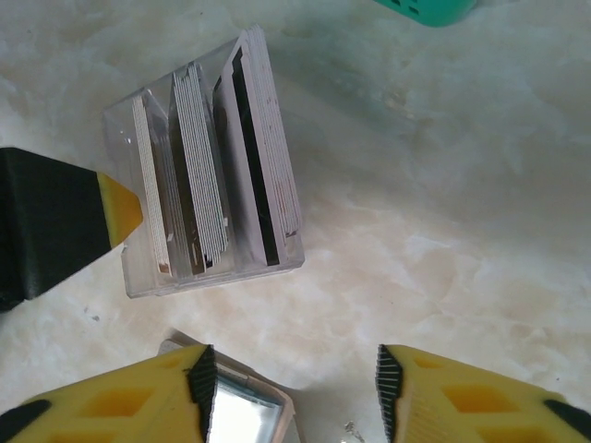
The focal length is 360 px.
depth at the point at (335, 39) = 8.3 in
the point at (458, 391) depth estimate = 2.8 in
distance camera to the point at (571, 209) = 6.9 in
camera depth of the point at (492, 96) = 7.4 in
measured depth of the point at (533, 173) = 7.1 in
the point at (95, 349) z-depth = 9.5 in
